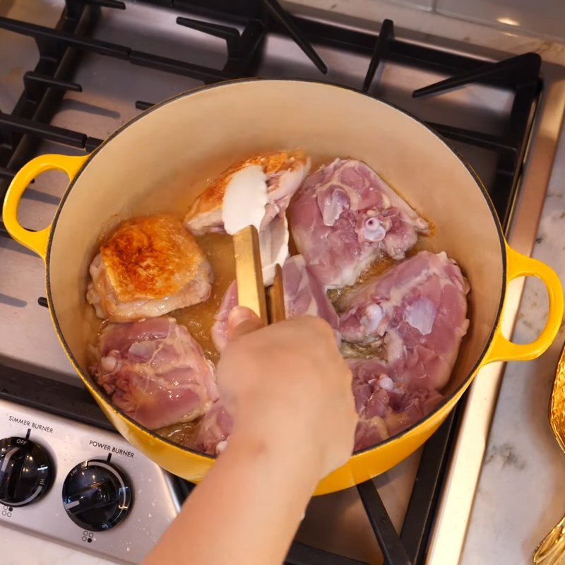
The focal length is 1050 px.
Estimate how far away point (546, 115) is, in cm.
83.0
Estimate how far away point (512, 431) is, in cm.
72.7
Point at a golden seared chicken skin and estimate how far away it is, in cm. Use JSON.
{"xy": [148, 270], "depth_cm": 80.6}
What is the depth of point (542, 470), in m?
0.715
